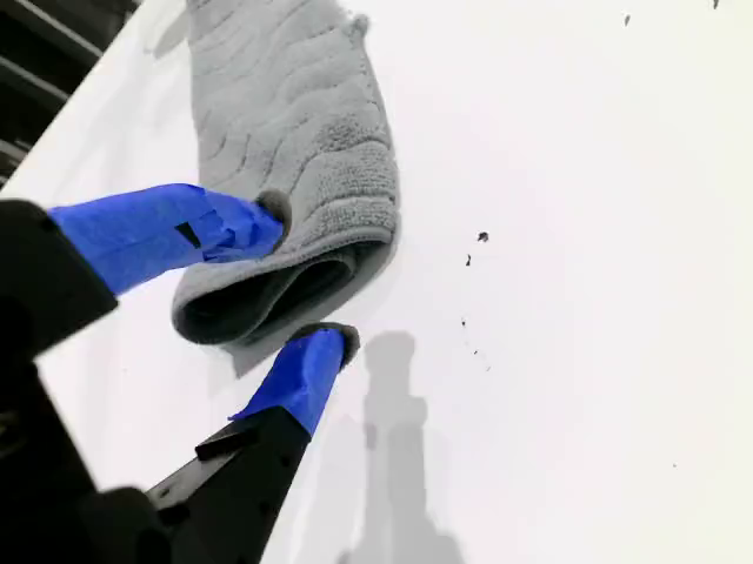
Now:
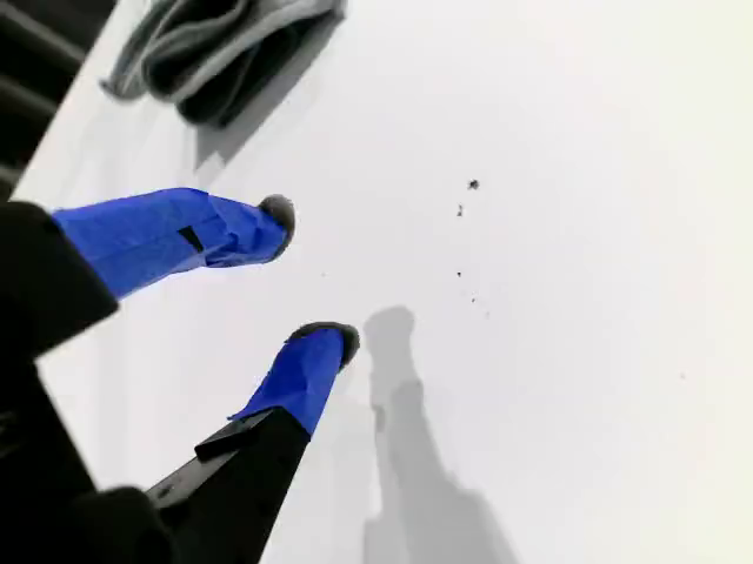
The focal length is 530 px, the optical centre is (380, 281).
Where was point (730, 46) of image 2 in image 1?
out of view
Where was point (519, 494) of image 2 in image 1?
out of view
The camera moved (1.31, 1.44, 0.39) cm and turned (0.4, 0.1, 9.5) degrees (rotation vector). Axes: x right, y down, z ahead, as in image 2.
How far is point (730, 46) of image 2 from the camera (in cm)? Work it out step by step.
Match in image 1: out of view, so can't triangulate
Estimated depth ≈ 12.5 cm
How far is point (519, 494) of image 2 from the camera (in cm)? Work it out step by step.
Match in image 1: out of view, so can't triangulate
Estimated depth ≈ 13.0 cm
